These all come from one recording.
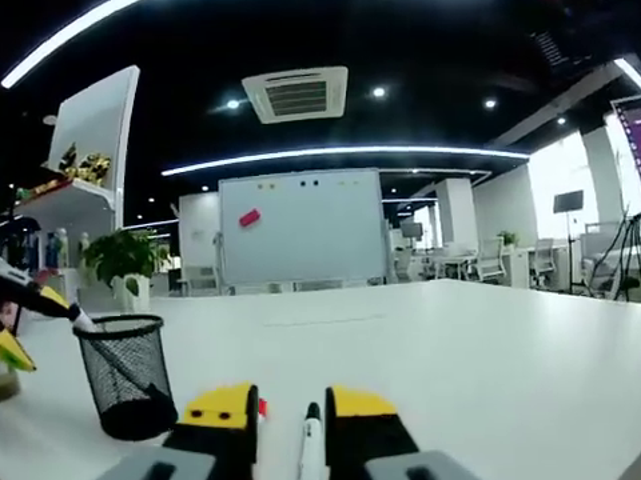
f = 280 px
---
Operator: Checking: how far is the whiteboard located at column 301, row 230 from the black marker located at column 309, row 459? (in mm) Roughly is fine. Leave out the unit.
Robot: 1358
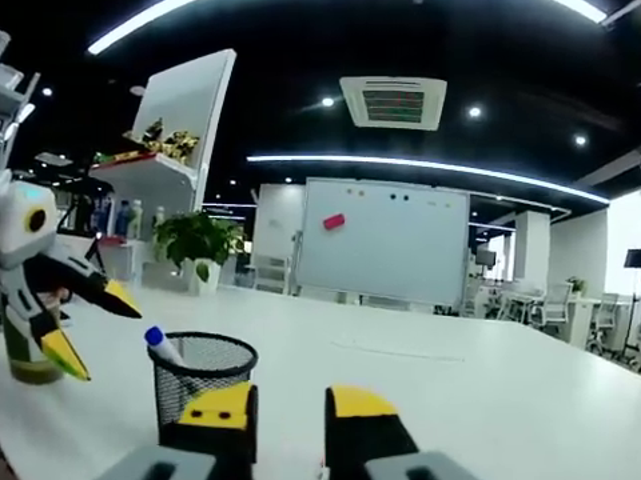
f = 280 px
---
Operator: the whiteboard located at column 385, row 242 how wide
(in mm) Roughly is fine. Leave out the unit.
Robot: 595
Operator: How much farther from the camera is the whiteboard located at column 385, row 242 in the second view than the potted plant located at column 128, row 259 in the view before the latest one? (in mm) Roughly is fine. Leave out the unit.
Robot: 503
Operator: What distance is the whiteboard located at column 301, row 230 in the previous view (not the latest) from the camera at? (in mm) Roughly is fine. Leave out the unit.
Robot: 1480
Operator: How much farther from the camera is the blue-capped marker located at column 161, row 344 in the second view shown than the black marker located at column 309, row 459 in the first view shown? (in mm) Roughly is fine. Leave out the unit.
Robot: 27
